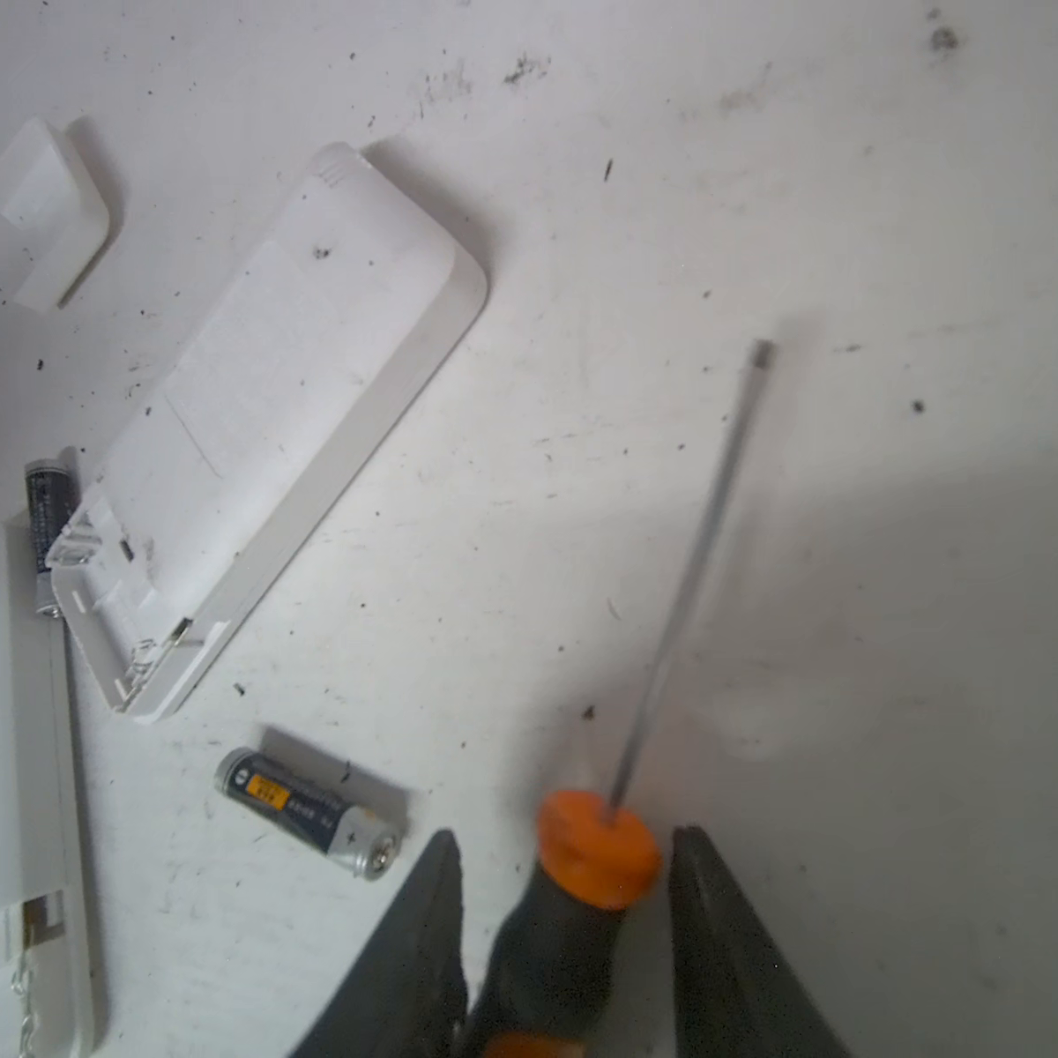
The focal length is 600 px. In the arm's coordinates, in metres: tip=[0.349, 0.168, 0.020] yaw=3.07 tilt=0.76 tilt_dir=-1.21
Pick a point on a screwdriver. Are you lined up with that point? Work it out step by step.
Screwdriver: at (549, 935)
Where the gripper would land if lowered straight down: (563, 859)
Offset right in the image: about 0.001 m
Offset up in the image: about -0.007 m
Image right, in the arm's axes = (cos(yaw), sin(yaw)) = (cos(3.07), sin(3.07)) = (-0.997, 0.072)
Image up, in the arm's axes = (-sin(yaw), cos(yaw)) = (-0.072, -0.997)
Move = offset right * image right + offset up * image up = 0.001 * (-0.997, 0.072) + (-0.007) * (-0.072, -0.997) = (0.000, 0.007) m
New position = tip + move = (0.349, 0.168) + (0.000, 0.007) = (0.349, 0.175) m
Distance to move = sqrt(0.000^2 + 0.007^2) = 0.007 m
Lined up (within 0.02 m)? 0.007 < 0.02, so yes
